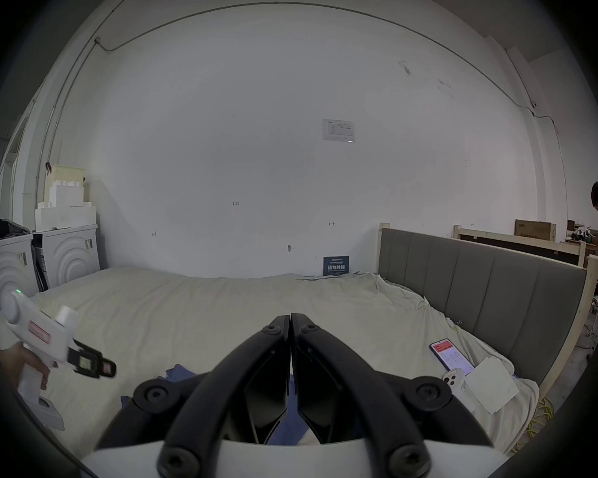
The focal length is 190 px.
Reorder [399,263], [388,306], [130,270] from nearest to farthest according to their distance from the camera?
[388,306] → [399,263] → [130,270]

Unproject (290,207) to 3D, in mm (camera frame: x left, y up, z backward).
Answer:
(55, 194, -1165)

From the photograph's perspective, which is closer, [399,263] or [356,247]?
[399,263]

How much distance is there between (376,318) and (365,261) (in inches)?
26.06

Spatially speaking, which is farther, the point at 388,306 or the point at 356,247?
the point at 356,247

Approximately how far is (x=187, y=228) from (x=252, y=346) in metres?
1.28

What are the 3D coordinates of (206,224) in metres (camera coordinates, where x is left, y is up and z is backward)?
(0.591, 0.088, -1.131)

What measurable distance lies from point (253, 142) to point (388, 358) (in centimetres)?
127.2

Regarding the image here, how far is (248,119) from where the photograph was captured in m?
1.06

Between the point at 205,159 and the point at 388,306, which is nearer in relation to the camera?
the point at 388,306

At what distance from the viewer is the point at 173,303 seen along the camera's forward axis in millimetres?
691

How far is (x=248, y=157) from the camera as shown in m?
1.10

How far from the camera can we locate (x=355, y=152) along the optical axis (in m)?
1.15

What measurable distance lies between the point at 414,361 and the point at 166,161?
1646 millimetres

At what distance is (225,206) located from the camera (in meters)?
1.13

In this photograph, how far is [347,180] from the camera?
1.17 metres

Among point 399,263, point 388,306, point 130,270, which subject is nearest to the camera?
point 388,306

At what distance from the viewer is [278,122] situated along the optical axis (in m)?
1.08

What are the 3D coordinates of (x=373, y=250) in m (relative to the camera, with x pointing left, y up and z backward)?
(-0.515, -0.080, -1.247)

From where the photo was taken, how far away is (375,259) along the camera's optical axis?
125.6 cm

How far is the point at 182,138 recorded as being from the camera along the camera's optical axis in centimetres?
103.4

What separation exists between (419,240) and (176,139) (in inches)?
62.41

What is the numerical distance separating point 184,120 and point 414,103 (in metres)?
1.82
